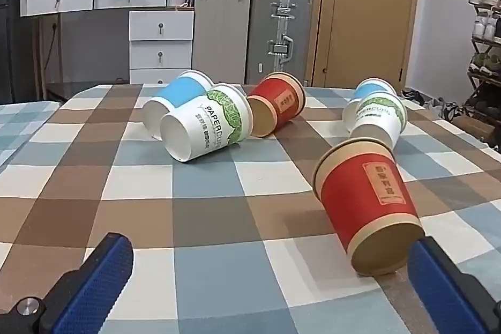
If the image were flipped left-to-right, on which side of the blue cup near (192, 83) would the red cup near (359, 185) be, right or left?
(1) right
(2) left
(2)
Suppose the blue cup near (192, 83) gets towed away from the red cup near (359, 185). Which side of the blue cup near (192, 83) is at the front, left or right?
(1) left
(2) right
(1)
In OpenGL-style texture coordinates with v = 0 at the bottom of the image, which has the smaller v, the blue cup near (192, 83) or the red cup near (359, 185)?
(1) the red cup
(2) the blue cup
(1)
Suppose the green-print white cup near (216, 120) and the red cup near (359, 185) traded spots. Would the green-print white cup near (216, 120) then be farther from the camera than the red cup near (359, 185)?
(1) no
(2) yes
(1)
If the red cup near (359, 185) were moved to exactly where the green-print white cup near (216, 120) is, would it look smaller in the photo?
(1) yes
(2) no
(1)
